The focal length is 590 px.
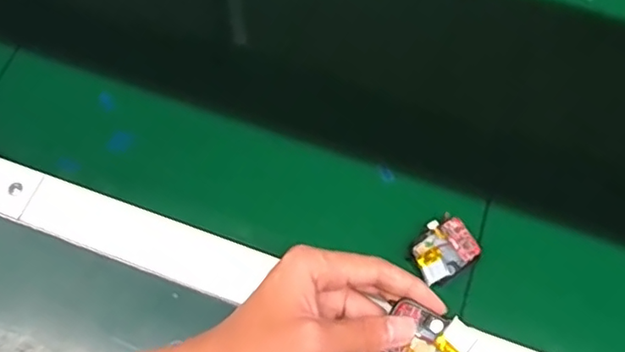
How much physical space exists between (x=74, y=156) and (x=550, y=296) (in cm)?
37.2

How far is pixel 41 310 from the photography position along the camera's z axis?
15.99 inches

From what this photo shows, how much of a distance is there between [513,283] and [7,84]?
428 mm

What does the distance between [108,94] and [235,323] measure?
0.751ft

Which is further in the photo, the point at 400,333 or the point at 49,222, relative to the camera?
the point at 49,222

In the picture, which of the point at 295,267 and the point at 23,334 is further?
the point at 23,334

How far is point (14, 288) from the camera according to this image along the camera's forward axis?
41.2cm

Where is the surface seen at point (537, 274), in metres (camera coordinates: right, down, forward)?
(0.160, 0.071, 0.435)

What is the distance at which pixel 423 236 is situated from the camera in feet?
1.42

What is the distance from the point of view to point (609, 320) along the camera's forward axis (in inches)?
16.71

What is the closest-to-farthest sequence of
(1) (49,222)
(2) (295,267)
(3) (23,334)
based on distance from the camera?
(2) (295,267), (3) (23,334), (1) (49,222)

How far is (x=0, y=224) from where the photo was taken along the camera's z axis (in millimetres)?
424

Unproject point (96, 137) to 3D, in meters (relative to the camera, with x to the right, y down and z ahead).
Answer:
(-0.173, -0.031, 0.461)

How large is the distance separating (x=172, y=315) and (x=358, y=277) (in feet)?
0.46

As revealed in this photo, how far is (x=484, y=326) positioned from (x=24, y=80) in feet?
1.33

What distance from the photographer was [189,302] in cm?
41.1

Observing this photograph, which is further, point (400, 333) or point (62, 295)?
point (62, 295)

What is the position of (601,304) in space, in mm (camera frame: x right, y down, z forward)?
(202, 90, 429)

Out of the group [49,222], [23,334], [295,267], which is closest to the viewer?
[295,267]

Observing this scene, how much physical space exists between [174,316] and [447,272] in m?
0.19

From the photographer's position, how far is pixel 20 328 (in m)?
0.40

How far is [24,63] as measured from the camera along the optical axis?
0.49 m

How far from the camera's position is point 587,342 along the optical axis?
42.0 cm
